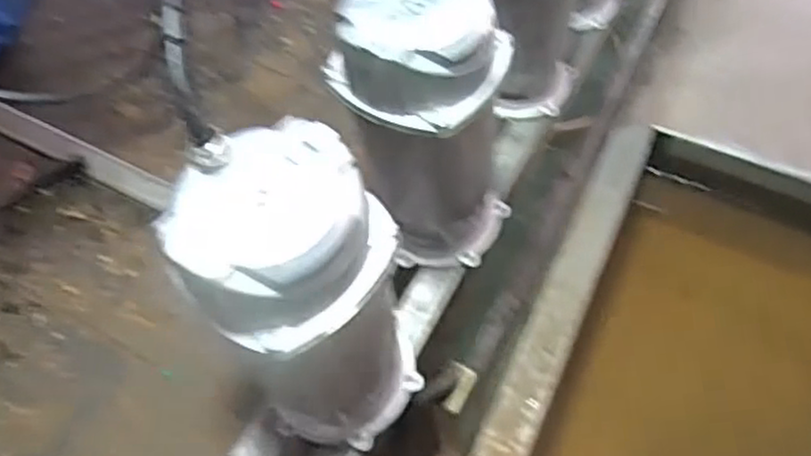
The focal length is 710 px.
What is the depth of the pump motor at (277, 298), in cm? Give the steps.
Endpoints: (194, 148), (396, 419)
Actual size ≈ 25.5 cm
Size in pixels = √((396 − 194)² + (419 − 148)²) = 338 px
Depth = focal length × actual size / size in pixels = 710 × 25.5 / 338 = 53.6 cm
